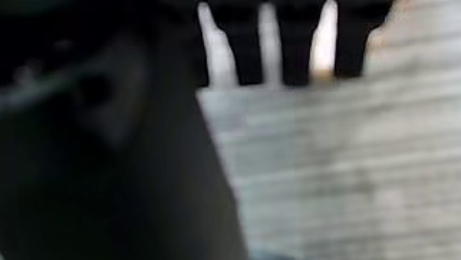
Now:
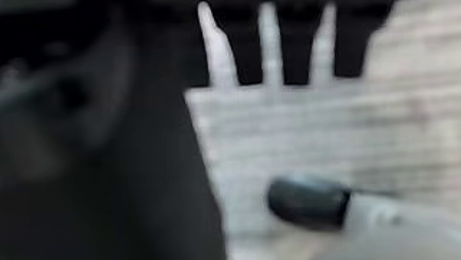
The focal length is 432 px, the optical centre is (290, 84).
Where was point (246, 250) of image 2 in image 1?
out of view
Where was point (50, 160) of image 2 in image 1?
on the gripper
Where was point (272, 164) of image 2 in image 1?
hidden
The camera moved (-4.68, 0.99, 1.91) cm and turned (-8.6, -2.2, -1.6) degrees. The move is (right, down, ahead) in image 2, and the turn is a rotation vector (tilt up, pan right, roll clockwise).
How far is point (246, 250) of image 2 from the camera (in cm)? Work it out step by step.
Match in image 1: out of view, so can't triangulate
Depth ≈ 56.6 cm
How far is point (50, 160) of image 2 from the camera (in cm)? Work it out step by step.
Match in image 1: it moves with the camera, so can't triangulate
Depth ≈ 6.3 cm
